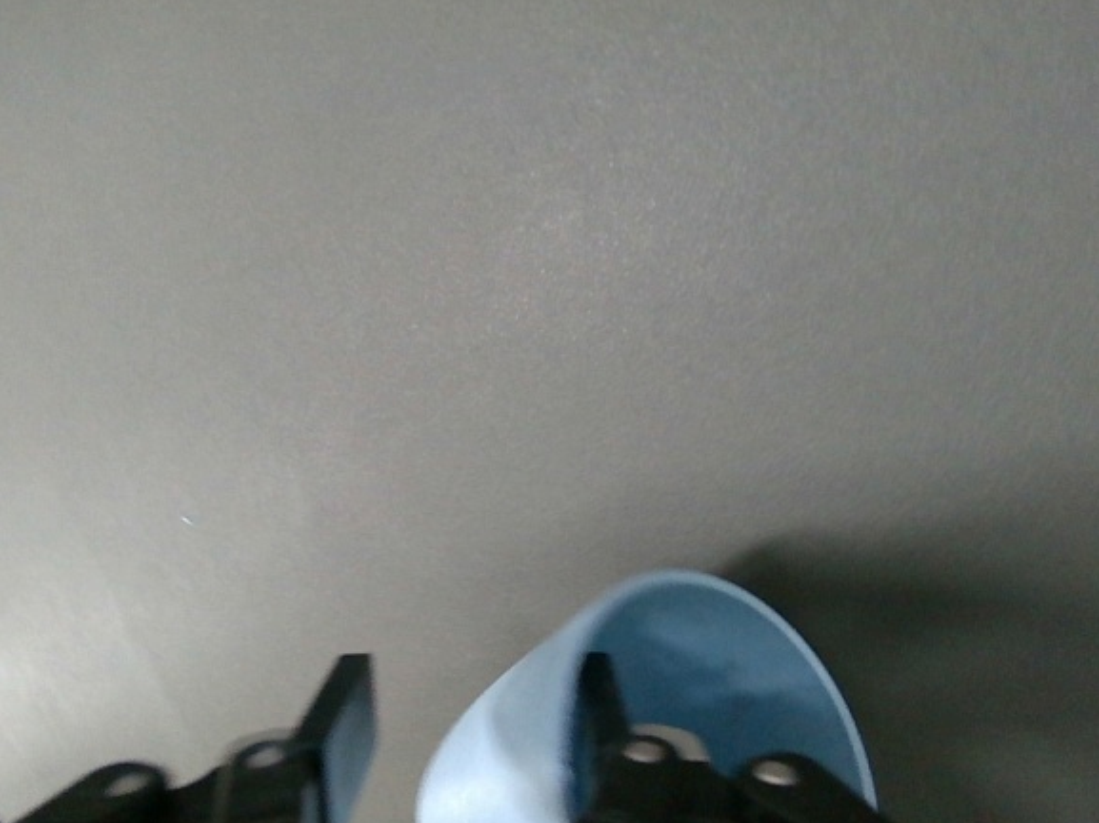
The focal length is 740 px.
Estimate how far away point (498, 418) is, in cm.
21.1
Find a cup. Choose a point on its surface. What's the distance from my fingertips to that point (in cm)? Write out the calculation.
Where the fingertips would meet: at (473, 725), depth ≈ 16.4 cm
Cup: at (724, 658), depth ≈ 17.7 cm
Forward = object depth - fingertip depth = 17.7 - 16.4 = 1.3 cm
Right of the fingertips ≈ 5.9 cm
Down from the fingertips ≈ -1.1 cm
Total distance = sqrt(forward^2 + right^2 + down^2) = sqrt(1.3^2 + 5.9^2 + (-1.1)^2) = 6.1 cm
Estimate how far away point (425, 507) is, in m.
0.24
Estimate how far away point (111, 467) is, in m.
0.39
